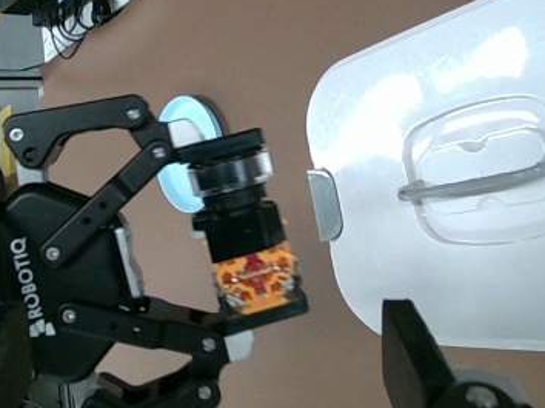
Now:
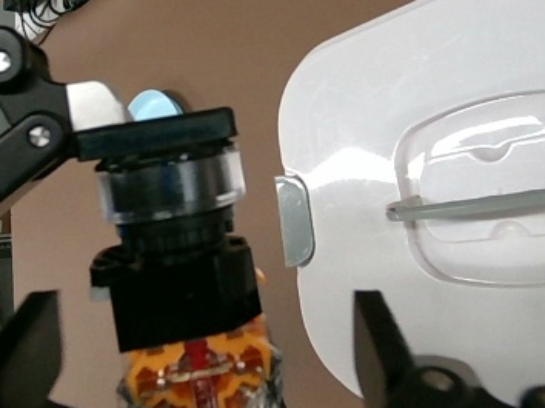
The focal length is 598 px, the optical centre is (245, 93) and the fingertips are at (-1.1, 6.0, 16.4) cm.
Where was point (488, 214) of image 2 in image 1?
[474, 192]
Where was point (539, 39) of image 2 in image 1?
[504, 59]
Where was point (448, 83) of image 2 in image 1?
[439, 93]
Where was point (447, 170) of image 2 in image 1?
[442, 159]
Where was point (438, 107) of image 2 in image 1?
[432, 111]
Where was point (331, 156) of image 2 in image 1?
[352, 152]
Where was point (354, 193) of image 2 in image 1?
[372, 180]
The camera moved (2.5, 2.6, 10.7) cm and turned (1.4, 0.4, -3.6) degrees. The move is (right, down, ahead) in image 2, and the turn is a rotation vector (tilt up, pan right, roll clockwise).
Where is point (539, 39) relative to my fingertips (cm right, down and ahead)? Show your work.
Match in image 1: (504, 59)
Lens distortion: small
Corrected for the turn = (504, 59) rotated by (-1.4, -0.4, 3.6) degrees = (500, 90)
Parallax in y = 90 - 39 = 51 px
Pixels from centre = 90 - 93 = -3 px
Depth = (focal length * move down - pixels from centre * move ahead) / parallax = (598 * 2.6 - (-3) * 10.7) / 51 = (1554.8 - (-32.1)) / 51 = 1586.9 / 51 = 31.1 cm
Right of the camera ~ 15.4 cm
Down from the camera ~ -2.8 cm
Offset = (right, down, depth) - fingertips = (15.4, -2.8, 31.1) - (-1.1, 6.0, 16.4) = (16.5, -8.8, 14.7) cm
Between the fingers? no
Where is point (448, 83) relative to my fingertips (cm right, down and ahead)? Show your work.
Match in image 1: (439, 93)
Lens distortion: small
Corrected for the turn = (439, 93) rotated by (-1.4, -0.4, 3.6) degrees = (434, 120)
Parallax in y = 120 - 83 = 37 px
Pixels from centre = 120 - 93 = 27 px
Depth = (focal length * move down - pixels from centre * move ahead) / parallax = (598 * 2.6 - 27 * 10.7) / 37 = (1554.8 - 288.9) / 37 = 1265.9 / 37 = 34.2 cm
Right of the camera = (x - centre x) * depth / focal length = (448 - 245) * 34.2 / 598 = 11.6 cm
Down from the camera = (y - centre y) * depth / focal length = (83 - 93) * 34.2 / 598 = -0.6 cm
Offset = (right, down, depth) - fingertips = (11.6, -0.6, 34.2) - (-1.1, 6.0, 16.4) = (12.7, -6.6, 17.8) cm
Between the fingers? no
